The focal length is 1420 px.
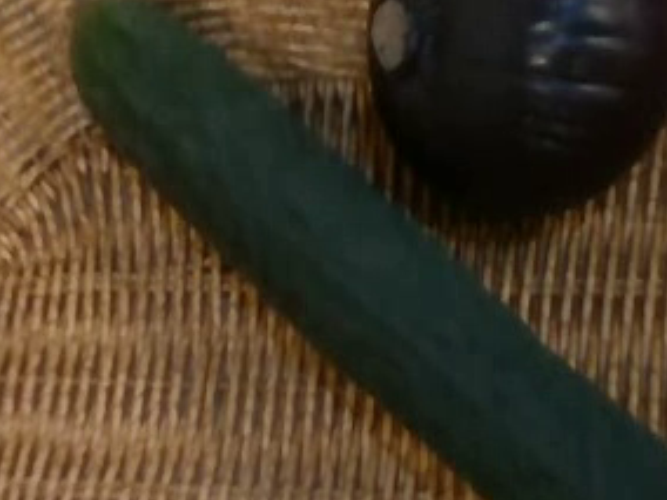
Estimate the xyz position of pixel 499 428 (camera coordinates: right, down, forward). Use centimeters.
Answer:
(3.4, 3.7, 28.9)

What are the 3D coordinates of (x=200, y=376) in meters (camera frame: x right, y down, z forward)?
(-0.035, 0.033, 0.371)

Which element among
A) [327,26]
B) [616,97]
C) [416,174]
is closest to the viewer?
[616,97]

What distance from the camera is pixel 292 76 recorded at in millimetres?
401

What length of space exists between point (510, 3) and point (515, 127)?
0.027m

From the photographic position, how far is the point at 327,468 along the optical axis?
0.354m

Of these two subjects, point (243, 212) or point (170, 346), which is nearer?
point (243, 212)

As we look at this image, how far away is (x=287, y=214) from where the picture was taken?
0.331m

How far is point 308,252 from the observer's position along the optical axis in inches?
12.81

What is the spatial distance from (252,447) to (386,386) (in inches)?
2.38

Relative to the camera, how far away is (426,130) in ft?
1.101

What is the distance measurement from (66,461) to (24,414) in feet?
0.059

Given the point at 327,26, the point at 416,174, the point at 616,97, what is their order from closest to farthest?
1. the point at 616,97
2. the point at 416,174
3. the point at 327,26

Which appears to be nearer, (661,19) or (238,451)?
(661,19)

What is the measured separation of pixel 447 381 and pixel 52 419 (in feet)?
0.406

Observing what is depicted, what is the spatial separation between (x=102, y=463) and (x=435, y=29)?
139 millimetres

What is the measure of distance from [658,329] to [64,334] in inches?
6.16

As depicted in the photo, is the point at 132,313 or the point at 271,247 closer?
the point at 271,247

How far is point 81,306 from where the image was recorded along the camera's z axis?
1.266 feet

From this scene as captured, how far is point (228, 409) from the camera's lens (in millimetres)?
366

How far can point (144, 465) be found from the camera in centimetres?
36.4

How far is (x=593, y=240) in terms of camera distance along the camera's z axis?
0.367 m

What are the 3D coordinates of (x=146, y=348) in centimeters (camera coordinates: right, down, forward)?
(-4.9, 2.6, 37.7)
